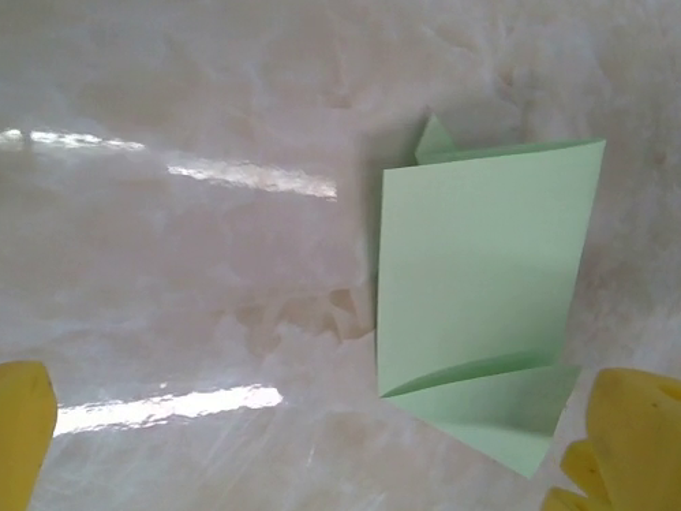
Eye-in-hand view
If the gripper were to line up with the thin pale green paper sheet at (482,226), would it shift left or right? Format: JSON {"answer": "right"}
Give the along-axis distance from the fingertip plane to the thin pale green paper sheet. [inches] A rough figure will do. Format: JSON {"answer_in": 5}
